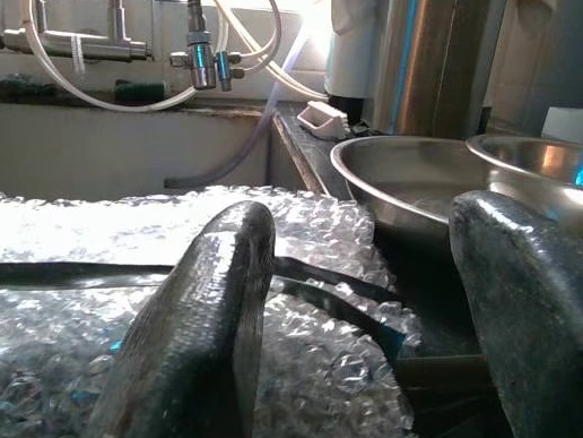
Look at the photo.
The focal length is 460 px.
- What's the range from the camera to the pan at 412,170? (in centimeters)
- 31.3 centimeters.
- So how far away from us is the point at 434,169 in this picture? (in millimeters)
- I'd estimate 318 millimeters.
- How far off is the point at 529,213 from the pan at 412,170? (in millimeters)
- About 240 millimeters, straight-line.
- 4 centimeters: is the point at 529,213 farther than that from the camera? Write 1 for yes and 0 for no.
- 1
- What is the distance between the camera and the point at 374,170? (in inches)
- Its depth is about 11.5 inches.
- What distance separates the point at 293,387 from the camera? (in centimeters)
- Roughly 14.2 centimeters.
